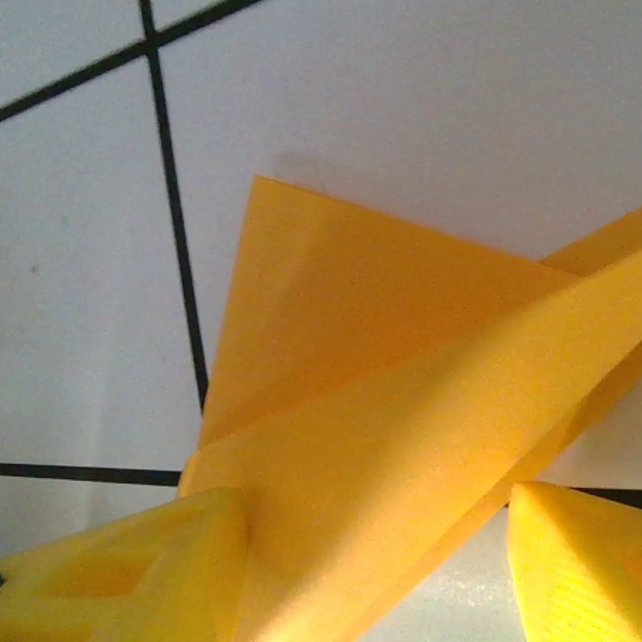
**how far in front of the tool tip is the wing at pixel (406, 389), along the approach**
0.9 centimetres

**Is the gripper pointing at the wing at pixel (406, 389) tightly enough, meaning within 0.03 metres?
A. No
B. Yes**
B.

